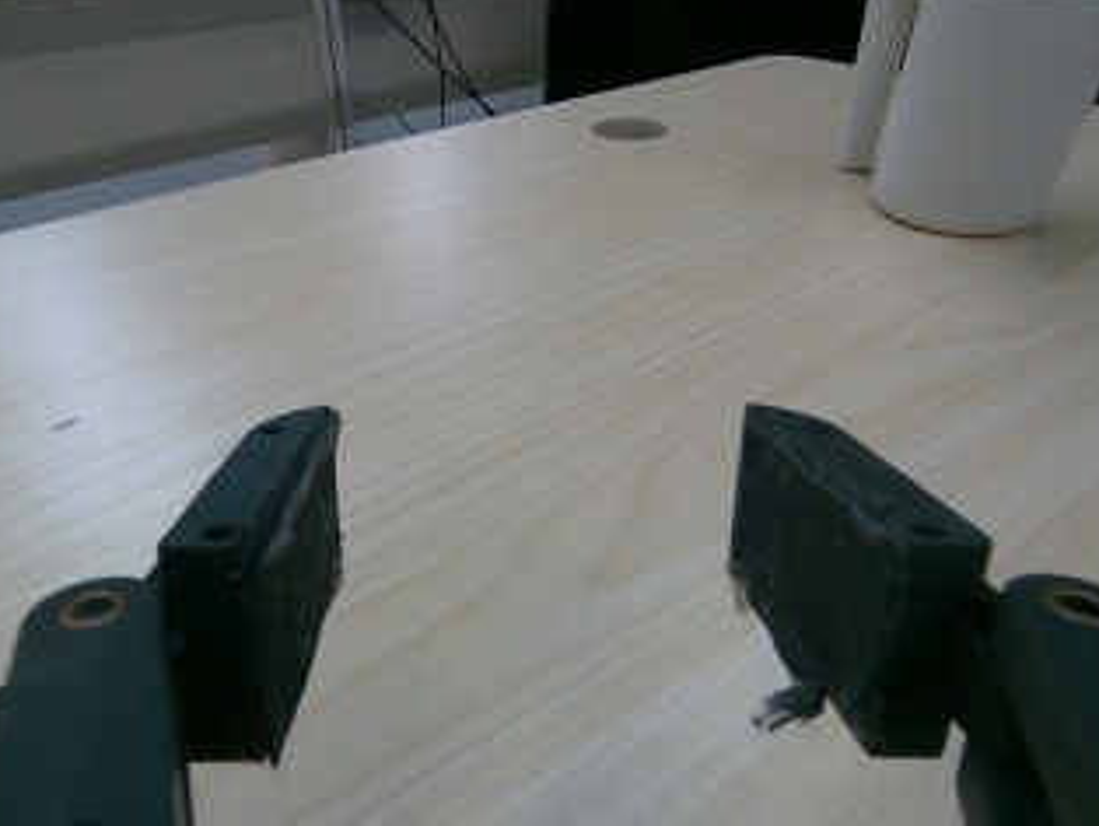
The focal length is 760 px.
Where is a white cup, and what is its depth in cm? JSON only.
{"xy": [999, 99], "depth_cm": 29.5}
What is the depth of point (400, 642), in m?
0.171
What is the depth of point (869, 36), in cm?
36.4
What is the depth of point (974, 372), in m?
0.248
